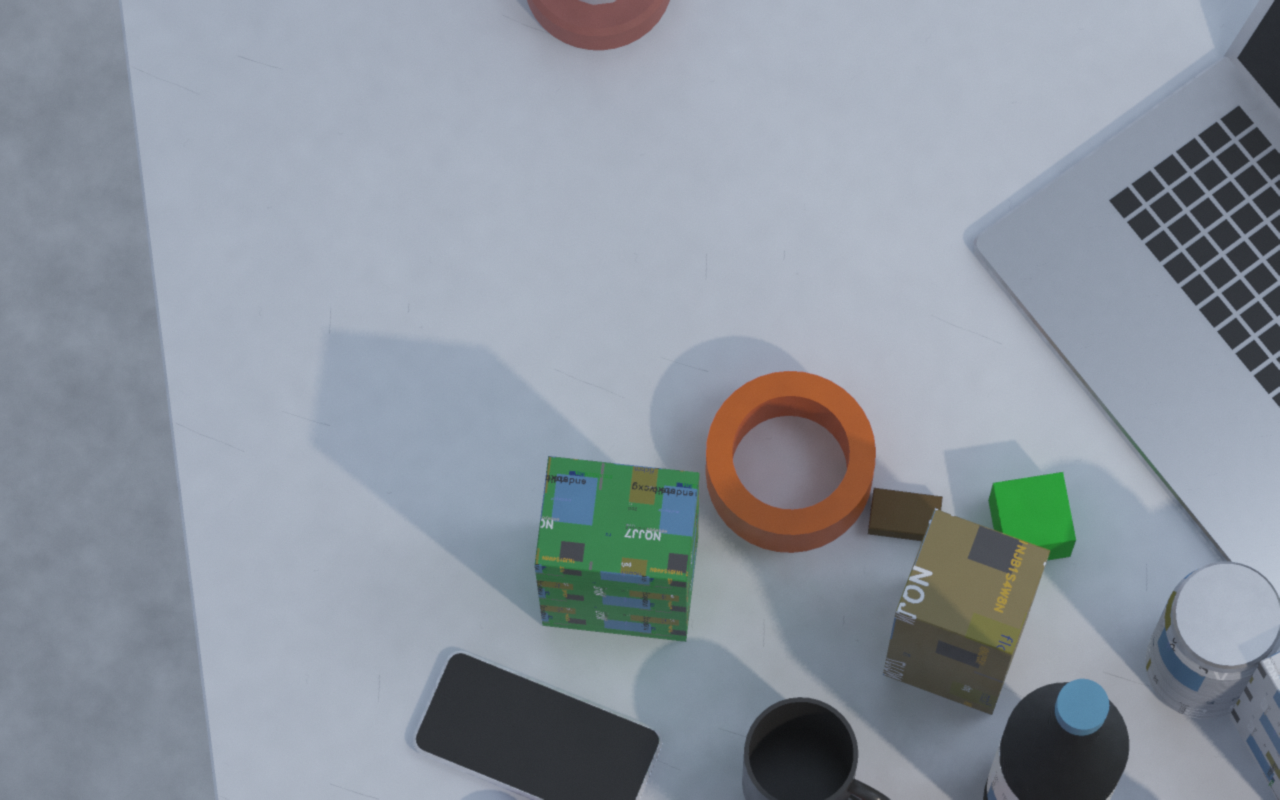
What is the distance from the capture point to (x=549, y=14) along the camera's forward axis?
2948 mm

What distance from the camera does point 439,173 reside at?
295.3 cm

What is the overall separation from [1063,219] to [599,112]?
31.9 centimetres

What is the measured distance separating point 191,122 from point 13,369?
0.961 meters

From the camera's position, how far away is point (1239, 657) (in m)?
2.712

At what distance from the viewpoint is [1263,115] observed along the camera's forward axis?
2.947 meters

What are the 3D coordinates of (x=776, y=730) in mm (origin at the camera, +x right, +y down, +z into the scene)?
(88, 212, 2830)

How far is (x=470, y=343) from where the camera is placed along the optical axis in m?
2.921

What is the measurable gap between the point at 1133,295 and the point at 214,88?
631 millimetres

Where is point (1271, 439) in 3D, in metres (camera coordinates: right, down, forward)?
(0.413, 0.026, 2.885)

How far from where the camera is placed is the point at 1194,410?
2.891 m

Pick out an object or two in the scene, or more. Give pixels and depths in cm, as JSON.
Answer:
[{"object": "box", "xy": [617, 548], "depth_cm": 270.9}, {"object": "jar", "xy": [1213, 638], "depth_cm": 271.5}]

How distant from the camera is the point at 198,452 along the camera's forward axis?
2.902 m

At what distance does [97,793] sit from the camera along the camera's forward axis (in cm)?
377.5

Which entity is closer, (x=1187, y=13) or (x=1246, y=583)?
(x=1246, y=583)

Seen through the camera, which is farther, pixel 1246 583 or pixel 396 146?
pixel 396 146

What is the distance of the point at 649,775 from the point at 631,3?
51.9 centimetres
